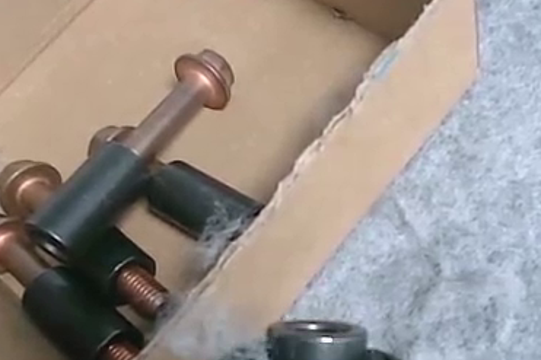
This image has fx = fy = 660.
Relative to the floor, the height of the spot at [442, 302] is 0 cm.
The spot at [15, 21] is 2 cm above the floor.
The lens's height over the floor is 17 cm.
